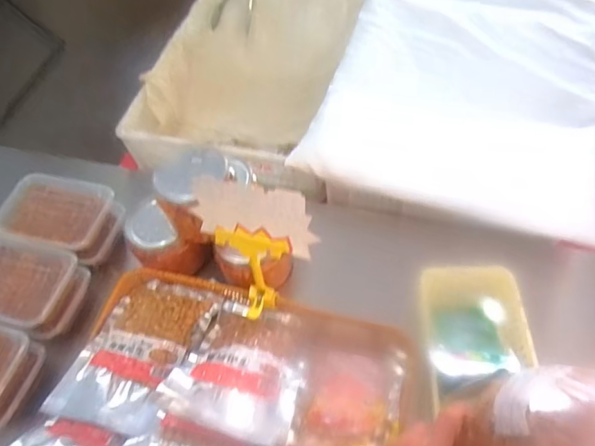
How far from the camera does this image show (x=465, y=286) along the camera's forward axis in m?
0.660

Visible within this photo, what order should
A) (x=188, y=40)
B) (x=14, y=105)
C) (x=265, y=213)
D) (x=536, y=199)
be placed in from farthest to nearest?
1. (x=14, y=105)
2. (x=188, y=40)
3. (x=536, y=199)
4. (x=265, y=213)

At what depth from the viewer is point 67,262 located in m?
0.745

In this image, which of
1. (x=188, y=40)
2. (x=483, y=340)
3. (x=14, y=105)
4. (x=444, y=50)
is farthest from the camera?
(x=14, y=105)

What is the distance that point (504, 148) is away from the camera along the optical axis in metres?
0.819

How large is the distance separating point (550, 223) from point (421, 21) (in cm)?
52.0

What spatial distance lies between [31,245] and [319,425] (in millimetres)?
509

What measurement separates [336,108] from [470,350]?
455 mm

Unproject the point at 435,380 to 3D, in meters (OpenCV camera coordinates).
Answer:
(0.167, 0.190, 0.591)

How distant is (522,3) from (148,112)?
845 millimetres

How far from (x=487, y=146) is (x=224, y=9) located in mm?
695

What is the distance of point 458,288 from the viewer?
0.662 meters

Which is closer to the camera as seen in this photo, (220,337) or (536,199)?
(220,337)

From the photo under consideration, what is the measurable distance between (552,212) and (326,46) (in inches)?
24.29

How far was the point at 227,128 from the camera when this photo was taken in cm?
105.7

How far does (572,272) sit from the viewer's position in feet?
2.635

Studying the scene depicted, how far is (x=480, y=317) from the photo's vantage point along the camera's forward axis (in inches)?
26.22

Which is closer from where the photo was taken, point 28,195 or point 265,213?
point 265,213

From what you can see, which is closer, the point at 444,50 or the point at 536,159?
the point at 536,159

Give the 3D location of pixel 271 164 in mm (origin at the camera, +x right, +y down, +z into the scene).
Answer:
(-48, -108, 886)

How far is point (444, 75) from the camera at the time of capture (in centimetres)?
92.1

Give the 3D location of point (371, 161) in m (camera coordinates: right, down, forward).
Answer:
(0.127, -0.106, 0.824)

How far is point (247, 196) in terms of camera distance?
0.685 m
